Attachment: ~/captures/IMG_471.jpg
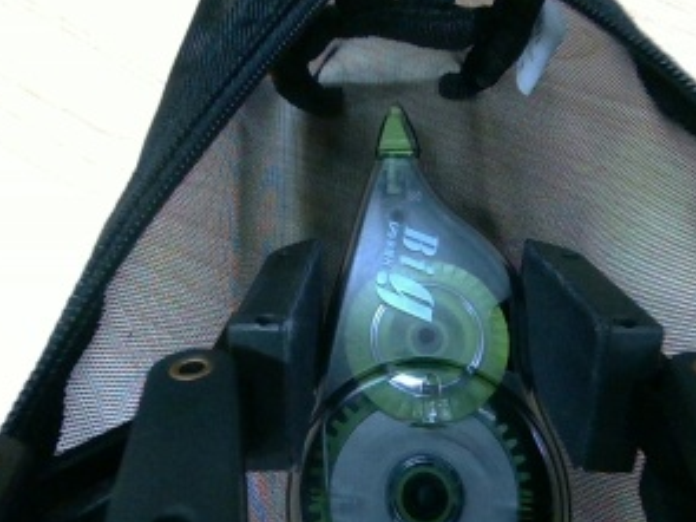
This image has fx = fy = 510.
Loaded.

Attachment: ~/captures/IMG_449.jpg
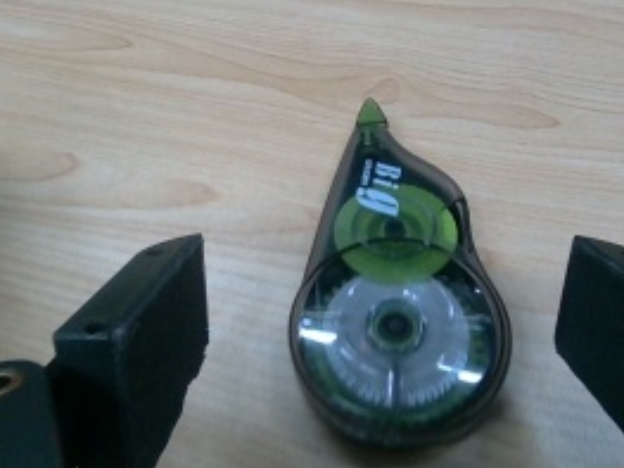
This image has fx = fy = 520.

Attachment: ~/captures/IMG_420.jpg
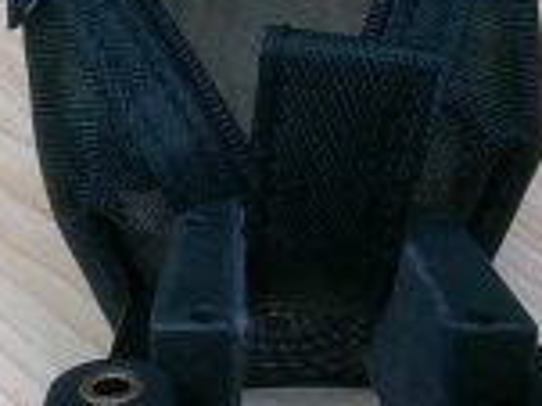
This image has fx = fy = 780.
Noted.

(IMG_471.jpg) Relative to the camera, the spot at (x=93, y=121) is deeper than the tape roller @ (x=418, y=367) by 76 mm.
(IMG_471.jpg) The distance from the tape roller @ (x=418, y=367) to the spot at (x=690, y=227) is 103 mm.
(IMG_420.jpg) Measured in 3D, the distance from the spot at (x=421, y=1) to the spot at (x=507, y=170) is 24 mm.
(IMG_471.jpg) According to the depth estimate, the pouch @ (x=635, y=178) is 142 mm from the camera.
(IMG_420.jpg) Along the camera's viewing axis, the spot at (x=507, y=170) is 100 mm out.
